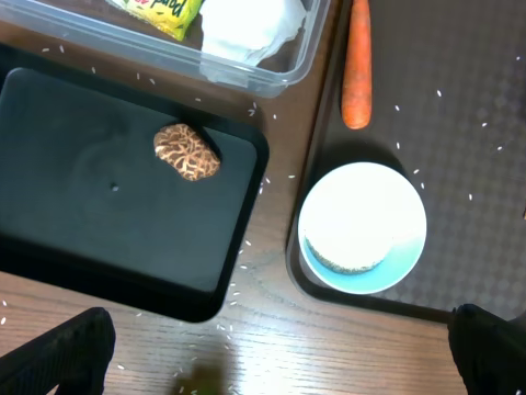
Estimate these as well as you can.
Should the gripper go up or down in the onboard camera view so it's aimed squarely at the brown tray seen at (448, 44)?
Options: up | down
up
How far forward, along the gripper's axis, is the brown tray from the tips of the jaws?
Options: 13.2 in | 39.9 in | 23.0 in | 7.6 in
13.2 in
What's the horizontal offset of the brown tray from the tool tip in this view?
Options: right: 6.9 in | left: 6.9 in
right: 6.9 in
Which way is the white tissue seen at (249, 26) from the gripper, left or right?
Options: left | right
left
how far in front of the tool tip is the white tissue seen at (249, 26), along the approach
Options: 11.6 in | 19.3 in
11.6 in
